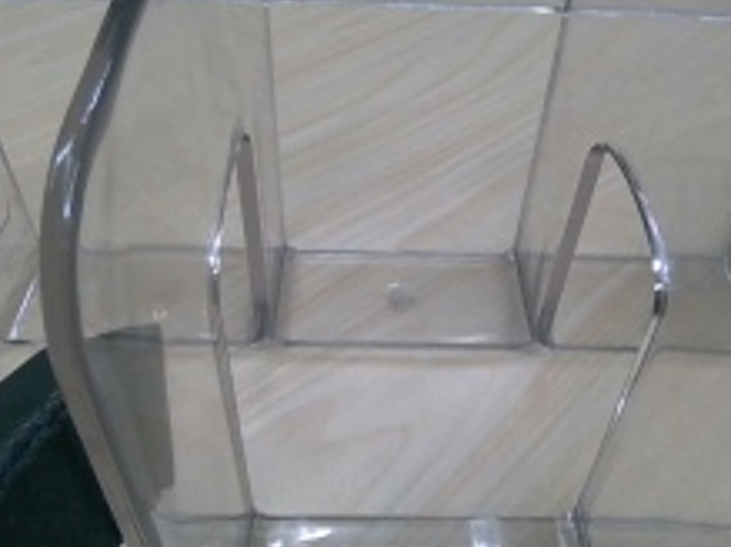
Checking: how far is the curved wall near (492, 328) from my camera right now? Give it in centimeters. Somewhere near 22.2 centimeters.
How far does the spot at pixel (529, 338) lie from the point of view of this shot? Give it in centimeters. 21.9 centimeters from the camera.
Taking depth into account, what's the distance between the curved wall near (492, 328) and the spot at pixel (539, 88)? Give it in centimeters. Close to 15.1 centimeters.
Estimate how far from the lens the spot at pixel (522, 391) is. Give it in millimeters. The camera is 204 millimeters from the spot at pixel (522, 391).
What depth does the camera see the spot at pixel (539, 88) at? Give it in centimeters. 32.8 centimeters or so.
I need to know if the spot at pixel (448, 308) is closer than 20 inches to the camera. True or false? true
